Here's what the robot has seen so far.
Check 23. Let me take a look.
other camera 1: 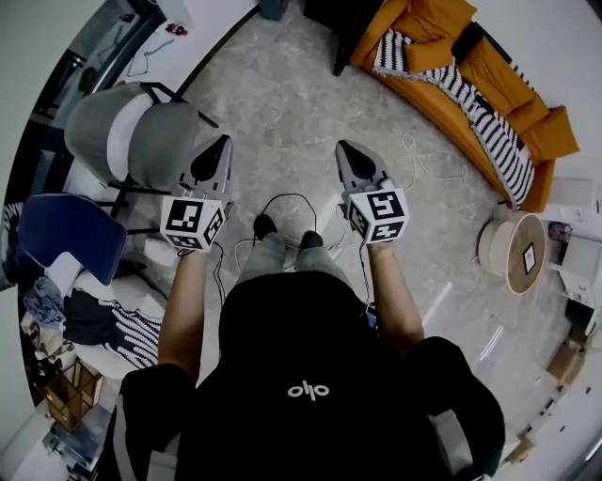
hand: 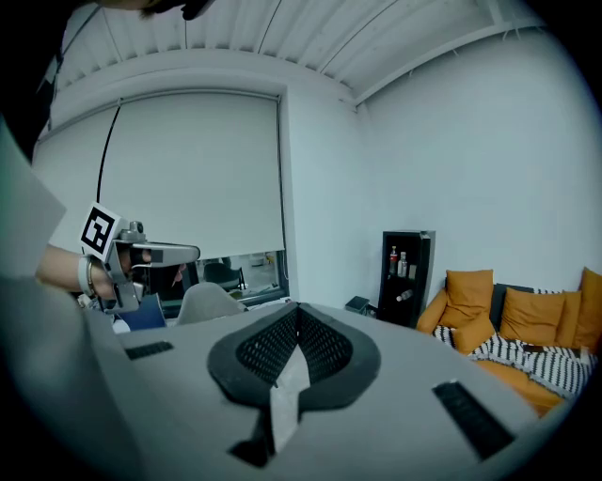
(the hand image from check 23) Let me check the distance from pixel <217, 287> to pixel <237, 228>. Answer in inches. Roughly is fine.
19 in
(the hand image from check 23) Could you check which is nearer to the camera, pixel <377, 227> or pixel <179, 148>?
pixel <179, 148>
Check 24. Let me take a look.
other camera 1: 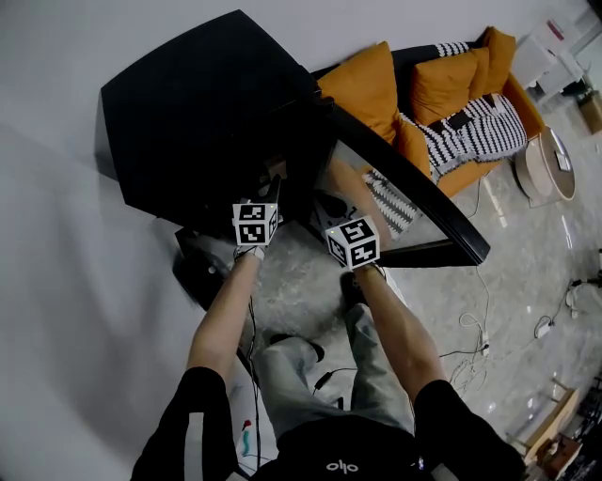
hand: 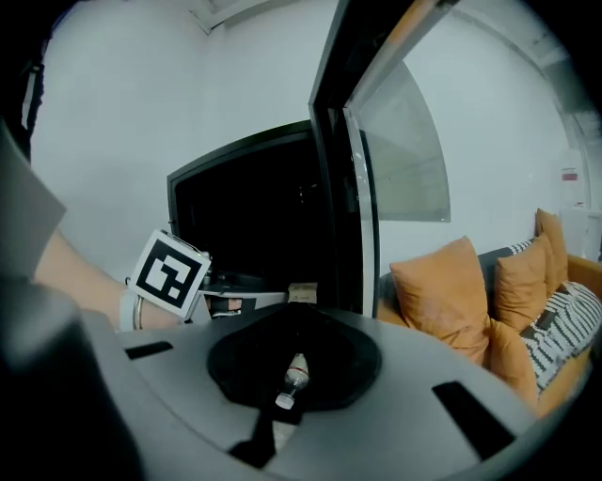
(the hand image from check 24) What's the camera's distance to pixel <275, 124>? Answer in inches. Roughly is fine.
20 in
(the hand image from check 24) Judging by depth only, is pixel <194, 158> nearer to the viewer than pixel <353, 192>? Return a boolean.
false
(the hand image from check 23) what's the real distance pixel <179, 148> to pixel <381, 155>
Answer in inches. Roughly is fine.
80 in
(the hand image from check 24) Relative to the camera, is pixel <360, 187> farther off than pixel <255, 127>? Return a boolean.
false
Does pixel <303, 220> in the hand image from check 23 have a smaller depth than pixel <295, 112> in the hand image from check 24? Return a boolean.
false
